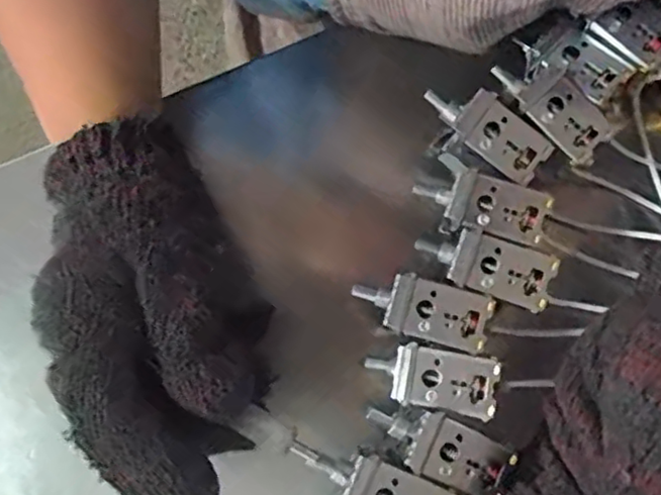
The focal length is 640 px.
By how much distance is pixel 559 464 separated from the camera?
0.231 meters

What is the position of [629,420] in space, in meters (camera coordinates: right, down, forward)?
(0.091, 0.053, 0.195)

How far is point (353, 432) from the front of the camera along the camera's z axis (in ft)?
1.814

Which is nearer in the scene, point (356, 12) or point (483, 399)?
point (483, 399)

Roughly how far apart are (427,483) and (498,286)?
0.254 feet

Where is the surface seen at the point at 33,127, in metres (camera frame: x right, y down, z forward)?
(-0.666, -0.269, 1.432)

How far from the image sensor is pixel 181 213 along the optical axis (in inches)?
8.79

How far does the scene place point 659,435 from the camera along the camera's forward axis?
0.186 m

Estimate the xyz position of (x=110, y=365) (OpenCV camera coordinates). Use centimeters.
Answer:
(-7.0, 3.8, 20.4)

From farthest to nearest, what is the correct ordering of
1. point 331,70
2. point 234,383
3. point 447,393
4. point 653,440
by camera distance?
point 331,70, point 447,393, point 234,383, point 653,440

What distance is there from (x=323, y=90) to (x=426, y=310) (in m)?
0.178

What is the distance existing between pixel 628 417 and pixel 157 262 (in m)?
0.157

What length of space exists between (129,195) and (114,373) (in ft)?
0.196

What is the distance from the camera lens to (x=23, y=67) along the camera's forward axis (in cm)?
30.4

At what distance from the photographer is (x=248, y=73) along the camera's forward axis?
0.340m

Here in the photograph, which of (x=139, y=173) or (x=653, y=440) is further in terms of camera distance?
(x=139, y=173)

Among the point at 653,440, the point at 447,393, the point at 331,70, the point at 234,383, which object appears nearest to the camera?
the point at 653,440

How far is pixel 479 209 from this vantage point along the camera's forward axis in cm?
25.1

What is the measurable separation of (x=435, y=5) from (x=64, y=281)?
164 mm

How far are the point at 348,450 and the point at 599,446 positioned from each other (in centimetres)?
36.0

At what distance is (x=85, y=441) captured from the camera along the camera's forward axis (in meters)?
0.198

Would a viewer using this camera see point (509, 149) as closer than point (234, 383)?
No

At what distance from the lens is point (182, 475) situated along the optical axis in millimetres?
200
